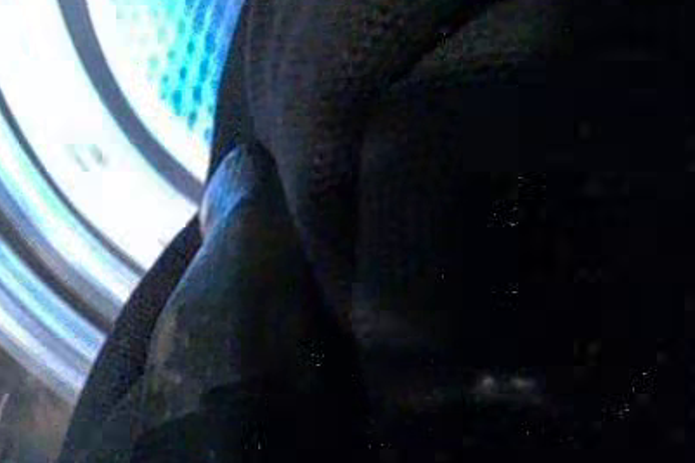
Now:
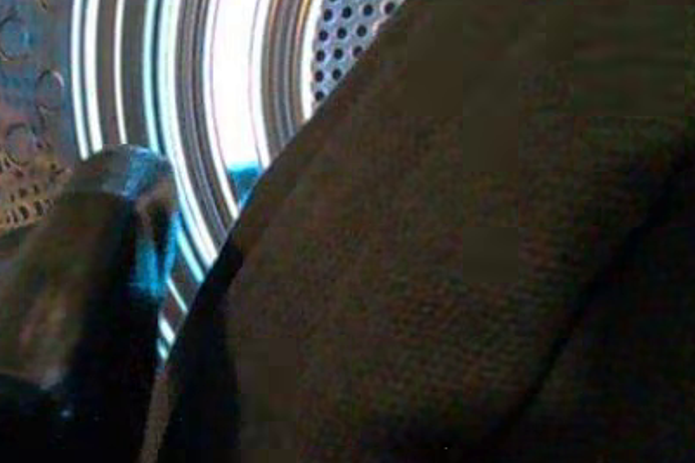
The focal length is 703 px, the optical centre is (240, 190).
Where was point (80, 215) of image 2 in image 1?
on the gripper
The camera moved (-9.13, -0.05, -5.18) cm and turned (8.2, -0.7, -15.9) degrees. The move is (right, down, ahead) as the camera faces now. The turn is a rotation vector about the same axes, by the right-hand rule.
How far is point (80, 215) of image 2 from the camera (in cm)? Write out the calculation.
Match in image 1: it moves with the camera, so can't triangulate
Estimated depth: about 7.5 cm
